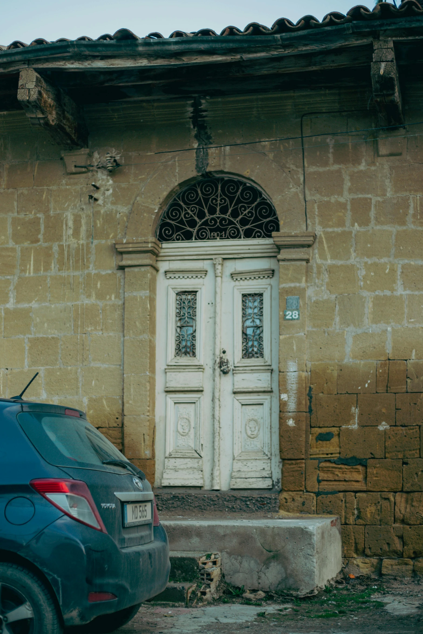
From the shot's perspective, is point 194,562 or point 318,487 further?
point 318,487

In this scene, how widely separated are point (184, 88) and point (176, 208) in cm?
125

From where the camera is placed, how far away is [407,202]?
734 cm

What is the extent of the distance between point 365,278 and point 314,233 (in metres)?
0.68

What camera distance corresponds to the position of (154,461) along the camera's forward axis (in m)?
7.55

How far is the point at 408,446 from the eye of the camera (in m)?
6.97

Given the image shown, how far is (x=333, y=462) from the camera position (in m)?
7.09

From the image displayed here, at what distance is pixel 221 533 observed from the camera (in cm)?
618

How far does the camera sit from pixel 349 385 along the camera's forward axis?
716cm

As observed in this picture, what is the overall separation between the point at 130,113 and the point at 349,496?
183 inches

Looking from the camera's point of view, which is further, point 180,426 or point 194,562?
point 180,426

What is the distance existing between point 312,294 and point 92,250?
95.2 inches

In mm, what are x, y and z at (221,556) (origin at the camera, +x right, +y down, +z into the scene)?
(84, 2016, 6133)

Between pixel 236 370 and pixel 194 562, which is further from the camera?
pixel 236 370

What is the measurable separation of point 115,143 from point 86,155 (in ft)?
1.12

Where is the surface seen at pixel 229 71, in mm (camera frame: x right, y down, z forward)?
(174, -2438, 7238)

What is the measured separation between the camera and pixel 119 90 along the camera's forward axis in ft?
25.4

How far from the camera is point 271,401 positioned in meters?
7.47

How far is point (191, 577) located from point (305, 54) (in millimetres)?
4849

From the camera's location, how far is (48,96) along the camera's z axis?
24.2ft

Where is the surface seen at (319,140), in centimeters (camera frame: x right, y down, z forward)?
(113, -185, 761)
